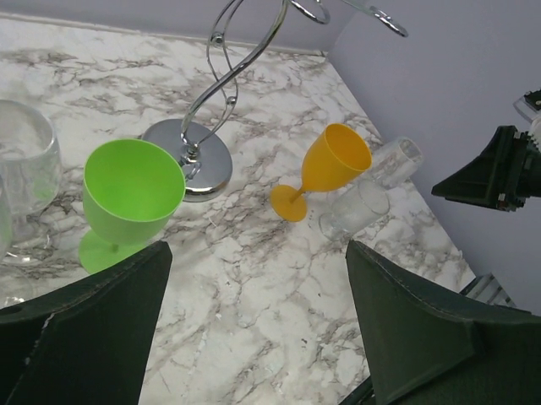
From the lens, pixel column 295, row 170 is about 0.64 m away.
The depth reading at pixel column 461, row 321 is 0.06 m.
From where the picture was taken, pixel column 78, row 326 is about 0.08 m away.
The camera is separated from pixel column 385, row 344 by 0.10 m.
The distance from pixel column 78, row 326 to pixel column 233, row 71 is 0.37 m.
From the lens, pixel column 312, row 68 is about 0.88 m away.
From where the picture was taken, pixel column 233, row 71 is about 0.39 m away.
